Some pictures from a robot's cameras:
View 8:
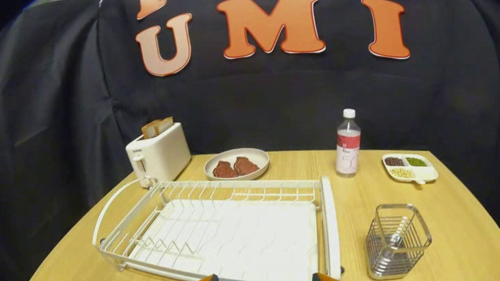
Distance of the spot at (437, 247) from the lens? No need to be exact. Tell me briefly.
Looks like 23 cm.

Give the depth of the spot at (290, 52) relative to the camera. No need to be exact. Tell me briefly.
69 cm.

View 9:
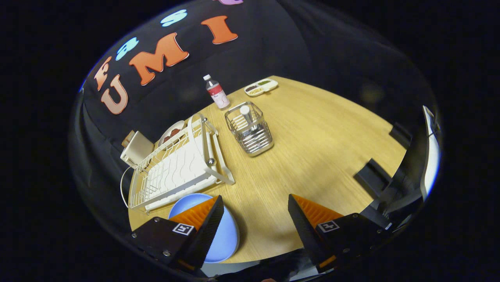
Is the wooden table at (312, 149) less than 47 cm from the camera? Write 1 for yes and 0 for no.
1

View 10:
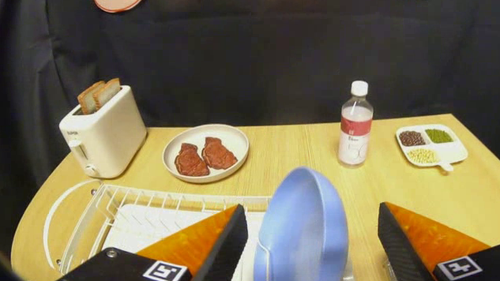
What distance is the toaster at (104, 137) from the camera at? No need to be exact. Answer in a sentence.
Its depth is about 46 cm.

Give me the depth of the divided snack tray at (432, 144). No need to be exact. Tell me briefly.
Somewhere near 45 cm.

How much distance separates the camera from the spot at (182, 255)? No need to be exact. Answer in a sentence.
It's roughly 10 cm from the lens.

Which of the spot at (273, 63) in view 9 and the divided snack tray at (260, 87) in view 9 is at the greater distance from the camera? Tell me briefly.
The spot at (273, 63) in view 9, I'd say.

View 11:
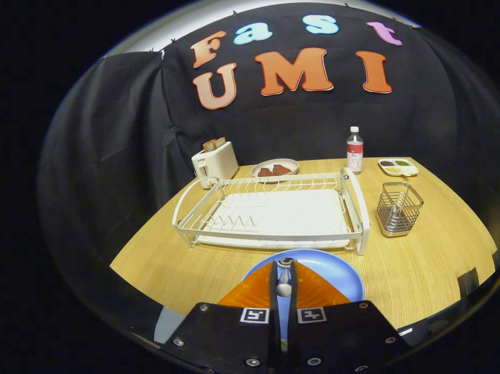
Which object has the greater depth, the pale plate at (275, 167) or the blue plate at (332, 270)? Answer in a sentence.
The more distant is the pale plate.

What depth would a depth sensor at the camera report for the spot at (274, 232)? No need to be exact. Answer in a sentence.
The camera is 37 cm from the spot at (274, 232).

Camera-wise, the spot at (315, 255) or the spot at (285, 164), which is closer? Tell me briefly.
The spot at (315, 255), I think.

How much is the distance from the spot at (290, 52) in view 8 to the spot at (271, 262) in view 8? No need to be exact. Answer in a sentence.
The distance is about 69 cm.

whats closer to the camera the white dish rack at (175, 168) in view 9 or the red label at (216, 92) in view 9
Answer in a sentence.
It looks like the white dish rack is nearer.

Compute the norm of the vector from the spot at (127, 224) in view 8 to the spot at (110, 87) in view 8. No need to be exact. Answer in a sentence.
It comes to 80 cm.

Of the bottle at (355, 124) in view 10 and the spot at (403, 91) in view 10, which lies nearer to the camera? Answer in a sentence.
The bottle at (355, 124) in view 10 is nearer the lens.

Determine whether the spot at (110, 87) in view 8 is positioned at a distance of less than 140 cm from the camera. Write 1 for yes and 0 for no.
1

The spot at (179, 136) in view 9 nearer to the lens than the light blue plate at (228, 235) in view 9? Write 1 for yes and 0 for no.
0

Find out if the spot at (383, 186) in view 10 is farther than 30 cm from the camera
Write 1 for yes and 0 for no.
1

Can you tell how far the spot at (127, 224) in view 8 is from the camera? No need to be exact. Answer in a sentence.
It's 37 cm away.

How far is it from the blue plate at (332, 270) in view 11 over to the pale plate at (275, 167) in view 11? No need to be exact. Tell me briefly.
About 54 cm.

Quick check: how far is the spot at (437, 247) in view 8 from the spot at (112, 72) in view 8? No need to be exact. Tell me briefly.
Close to 125 cm.

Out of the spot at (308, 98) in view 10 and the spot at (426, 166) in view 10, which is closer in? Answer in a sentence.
It's the spot at (426, 166) in view 10.

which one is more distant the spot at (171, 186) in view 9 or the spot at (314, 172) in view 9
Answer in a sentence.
The spot at (171, 186) in view 9 lies farther out.

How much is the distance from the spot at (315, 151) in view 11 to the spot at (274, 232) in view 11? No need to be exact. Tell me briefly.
Around 59 cm.

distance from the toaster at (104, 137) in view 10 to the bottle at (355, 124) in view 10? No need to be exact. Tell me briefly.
Approximately 48 cm.

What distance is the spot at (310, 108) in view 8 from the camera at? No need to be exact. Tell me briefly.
Somewhere near 75 cm.

